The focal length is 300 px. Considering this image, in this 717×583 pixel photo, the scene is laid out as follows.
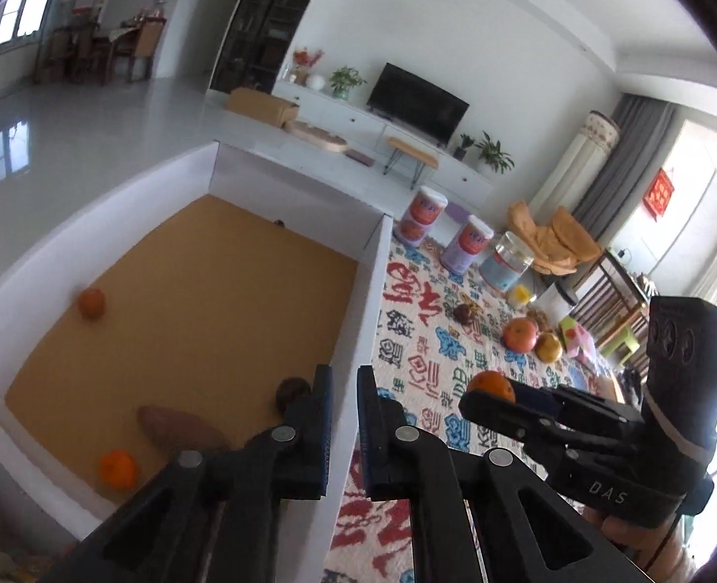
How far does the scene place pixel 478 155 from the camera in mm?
2633

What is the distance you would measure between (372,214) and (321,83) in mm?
2806

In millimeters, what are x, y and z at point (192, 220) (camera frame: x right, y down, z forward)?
(-244, -106, 392)

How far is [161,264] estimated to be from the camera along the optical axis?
316 mm

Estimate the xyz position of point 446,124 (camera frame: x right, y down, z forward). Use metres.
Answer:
(0.865, -1.600, 2.530)

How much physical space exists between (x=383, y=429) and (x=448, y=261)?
0.575 meters

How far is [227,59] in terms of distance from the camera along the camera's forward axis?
2.309 meters

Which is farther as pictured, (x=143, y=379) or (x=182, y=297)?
(x=182, y=297)

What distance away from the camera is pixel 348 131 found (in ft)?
8.614

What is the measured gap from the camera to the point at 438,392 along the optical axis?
15.02 inches

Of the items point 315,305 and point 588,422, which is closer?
point 588,422

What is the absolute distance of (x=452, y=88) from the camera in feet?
7.651

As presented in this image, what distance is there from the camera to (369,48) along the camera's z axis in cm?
222.5

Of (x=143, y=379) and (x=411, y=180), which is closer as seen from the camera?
(x=143, y=379)

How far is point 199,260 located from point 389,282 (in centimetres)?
29.7

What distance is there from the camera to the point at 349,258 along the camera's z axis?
1.596 ft

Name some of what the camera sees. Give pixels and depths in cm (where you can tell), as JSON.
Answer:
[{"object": "sweet potato", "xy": [181, 428], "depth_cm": 19.4}, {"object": "white box", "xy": [372, 285], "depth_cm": 30.9}, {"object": "small brown fruit", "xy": [293, 392]}, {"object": "yellow fruit", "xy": [547, 346], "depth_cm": 54.1}]

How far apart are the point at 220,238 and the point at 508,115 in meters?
3.050
